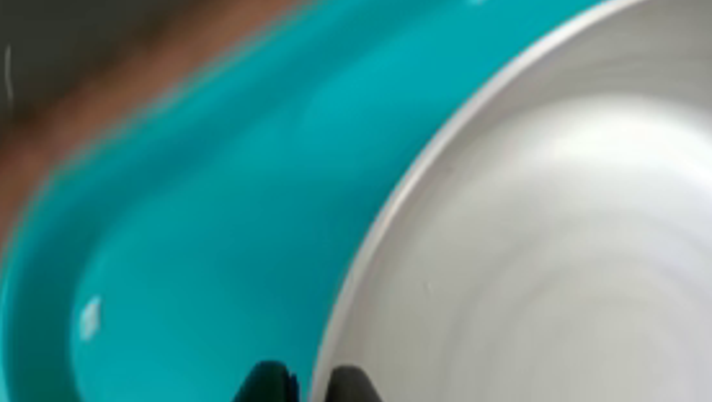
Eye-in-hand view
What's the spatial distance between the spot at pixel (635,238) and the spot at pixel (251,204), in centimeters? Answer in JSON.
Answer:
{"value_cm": 10.9}
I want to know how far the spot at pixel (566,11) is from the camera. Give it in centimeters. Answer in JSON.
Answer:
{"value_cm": 22.1}
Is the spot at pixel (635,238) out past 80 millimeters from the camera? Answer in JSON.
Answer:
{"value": true}
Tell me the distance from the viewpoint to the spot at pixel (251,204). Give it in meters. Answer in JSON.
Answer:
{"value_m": 0.215}
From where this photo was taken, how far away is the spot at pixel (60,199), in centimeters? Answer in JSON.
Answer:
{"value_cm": 20.3}
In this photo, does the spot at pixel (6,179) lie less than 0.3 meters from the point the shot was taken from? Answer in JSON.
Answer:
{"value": true}
